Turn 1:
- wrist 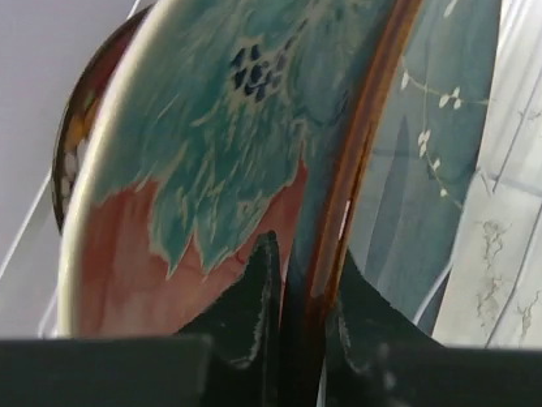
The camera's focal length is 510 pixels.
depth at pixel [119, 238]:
14.4cm
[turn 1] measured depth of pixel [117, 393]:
3.4cm
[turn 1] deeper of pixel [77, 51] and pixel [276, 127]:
Pixel [77, 51]
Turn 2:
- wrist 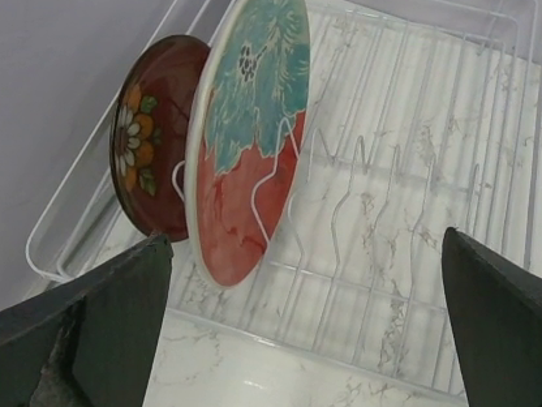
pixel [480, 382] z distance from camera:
11.4cm
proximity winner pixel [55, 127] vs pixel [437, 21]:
Pixel [55, 127]
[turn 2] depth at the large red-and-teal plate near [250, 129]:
37.8cm
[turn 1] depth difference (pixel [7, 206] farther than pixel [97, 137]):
20.9cm
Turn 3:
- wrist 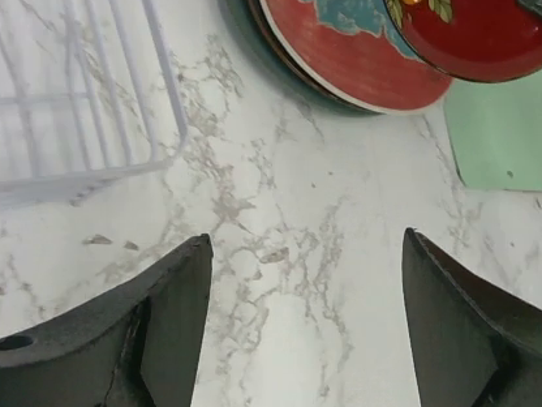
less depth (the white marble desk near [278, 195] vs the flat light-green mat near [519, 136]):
The white marble desk
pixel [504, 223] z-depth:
52.7cm
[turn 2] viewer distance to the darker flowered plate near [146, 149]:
38.3cm
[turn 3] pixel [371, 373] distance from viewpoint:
39.9cm
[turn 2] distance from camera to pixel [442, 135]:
49.1cm
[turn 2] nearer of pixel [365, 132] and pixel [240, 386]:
Pixel [240, 386]
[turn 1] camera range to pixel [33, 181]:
32.8cm
